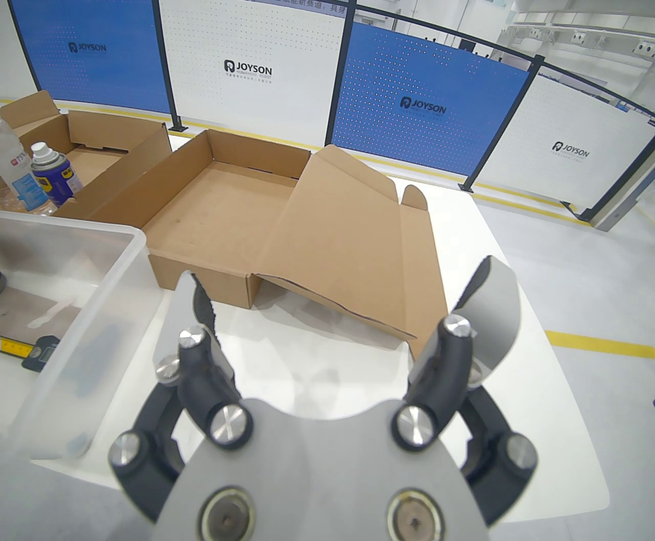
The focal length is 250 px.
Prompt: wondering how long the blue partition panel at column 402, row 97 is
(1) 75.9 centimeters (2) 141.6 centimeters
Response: (2) 141.6 centimeters

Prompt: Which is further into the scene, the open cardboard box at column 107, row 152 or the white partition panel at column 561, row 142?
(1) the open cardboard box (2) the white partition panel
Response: (2) the white partition panel

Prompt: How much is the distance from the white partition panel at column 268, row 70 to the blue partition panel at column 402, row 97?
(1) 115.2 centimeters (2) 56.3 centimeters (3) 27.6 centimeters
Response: (1) 115.2 centimeters

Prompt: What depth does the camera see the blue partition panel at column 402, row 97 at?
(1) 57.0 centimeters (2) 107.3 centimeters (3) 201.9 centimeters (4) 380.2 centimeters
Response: (3) 201.9 centimeters

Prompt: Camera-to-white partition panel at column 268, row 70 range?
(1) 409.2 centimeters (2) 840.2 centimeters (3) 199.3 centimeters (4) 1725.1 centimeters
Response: (3) 199.3 centimeters

